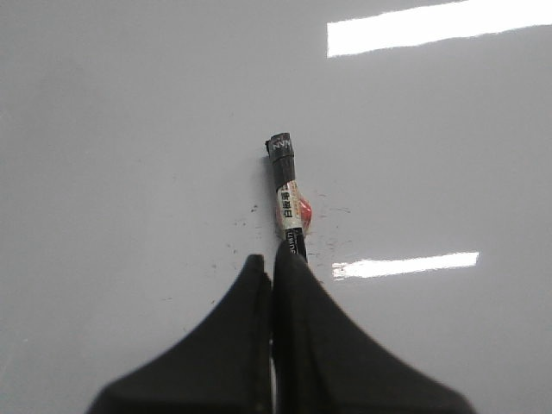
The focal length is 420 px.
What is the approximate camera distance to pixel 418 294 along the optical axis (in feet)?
1.101

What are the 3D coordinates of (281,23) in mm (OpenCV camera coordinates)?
(5, -157, 406)

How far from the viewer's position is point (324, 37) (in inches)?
15.71

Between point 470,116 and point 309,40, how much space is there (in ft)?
0.527

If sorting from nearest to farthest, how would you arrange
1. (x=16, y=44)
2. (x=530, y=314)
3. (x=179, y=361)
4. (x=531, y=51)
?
(x=179, y=361), (x=530, y=314), (x=531, y=51), (x=16, y=44)

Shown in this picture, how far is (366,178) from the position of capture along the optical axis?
363 mm

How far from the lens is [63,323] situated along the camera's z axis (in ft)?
1.145

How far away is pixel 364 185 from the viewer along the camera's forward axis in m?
0.361

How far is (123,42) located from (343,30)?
21.1cm

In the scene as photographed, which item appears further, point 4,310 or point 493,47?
point 493,47

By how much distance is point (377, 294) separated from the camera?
0.338 metres

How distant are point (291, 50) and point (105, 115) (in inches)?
7.18

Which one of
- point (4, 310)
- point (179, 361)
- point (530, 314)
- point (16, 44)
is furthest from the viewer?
point (16, 44)

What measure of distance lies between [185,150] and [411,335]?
0.243 m

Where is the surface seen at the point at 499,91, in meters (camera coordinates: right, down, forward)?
(0.195, -0.084, 0.374)

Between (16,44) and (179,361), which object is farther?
(16,44)

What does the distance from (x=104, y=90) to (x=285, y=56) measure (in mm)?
173

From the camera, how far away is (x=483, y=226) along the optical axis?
0.346m

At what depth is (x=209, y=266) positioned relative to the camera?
0.353 metres

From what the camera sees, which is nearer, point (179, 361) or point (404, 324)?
point (179, 361)

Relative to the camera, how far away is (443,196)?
0.354 metres

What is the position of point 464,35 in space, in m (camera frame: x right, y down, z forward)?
(0.171, -0.139, 0.389)

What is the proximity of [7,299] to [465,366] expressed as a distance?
14.61 inches
